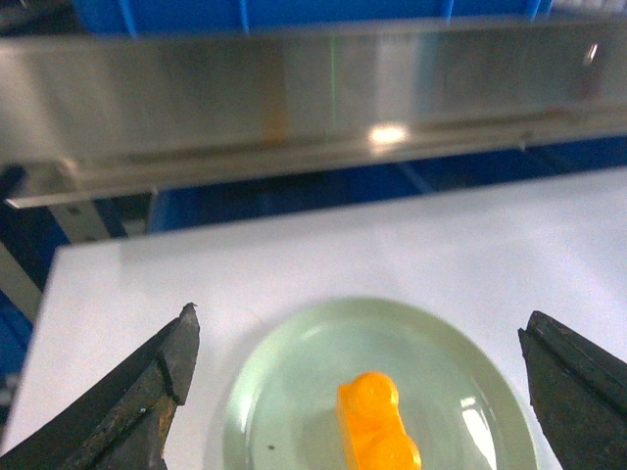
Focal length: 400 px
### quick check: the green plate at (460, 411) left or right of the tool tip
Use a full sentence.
The green plate at (460, 411) is positioned to the gripper's right.

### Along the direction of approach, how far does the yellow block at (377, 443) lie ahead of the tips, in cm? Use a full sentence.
Counting only the direction the gripper points, the yellow block at (377, 443) is ahead of the jaw tips by 4.0 centimeters.

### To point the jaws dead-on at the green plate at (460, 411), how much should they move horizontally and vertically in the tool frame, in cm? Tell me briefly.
Move the gripper 8.1 centimeters right and 15.0 centimeters down.

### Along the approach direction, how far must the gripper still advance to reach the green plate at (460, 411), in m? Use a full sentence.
Along the gripper's pointing direction, the green plate at (460, 411) lies ahead of the fingertips by 0.087 meters.

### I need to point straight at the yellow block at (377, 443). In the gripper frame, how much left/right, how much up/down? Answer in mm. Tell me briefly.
Go 18 millimeters right and 109 millimeters down.

